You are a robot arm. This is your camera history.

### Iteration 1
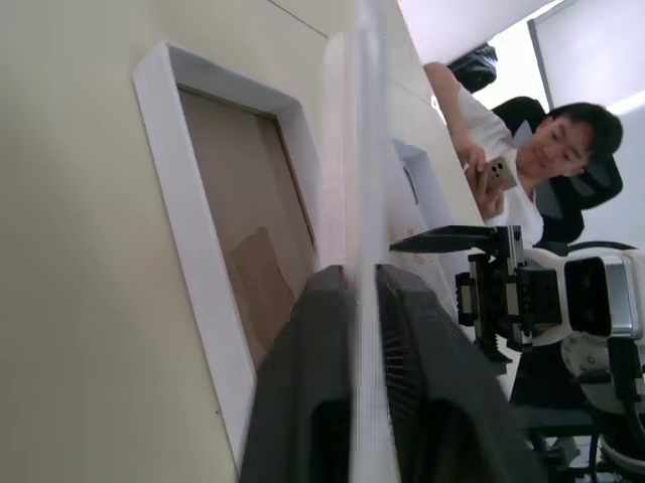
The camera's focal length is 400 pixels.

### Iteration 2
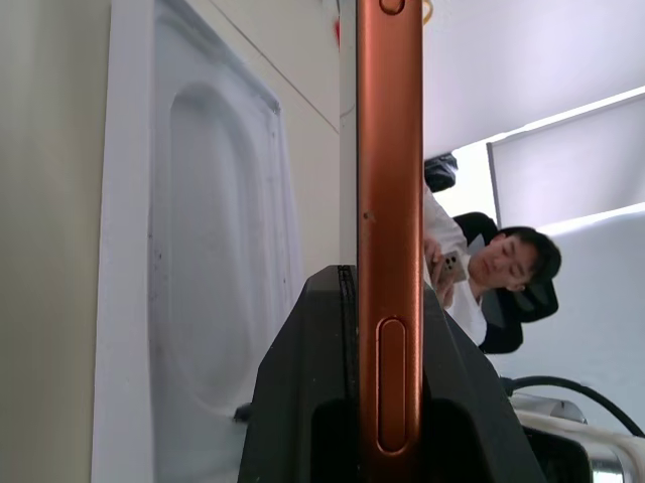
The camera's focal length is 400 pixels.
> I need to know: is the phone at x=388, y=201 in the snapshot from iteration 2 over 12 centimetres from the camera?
No
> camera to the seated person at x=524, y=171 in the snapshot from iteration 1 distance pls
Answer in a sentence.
That's 110.3 centimetres.
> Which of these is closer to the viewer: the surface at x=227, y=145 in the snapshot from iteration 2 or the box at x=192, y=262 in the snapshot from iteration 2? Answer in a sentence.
It's the box at x=192, y=262 in the snapshot from iteration 2.
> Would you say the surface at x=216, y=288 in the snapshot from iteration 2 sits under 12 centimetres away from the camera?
No
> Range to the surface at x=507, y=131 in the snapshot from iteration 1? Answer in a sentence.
I'd estimate 115.1 centimetres.
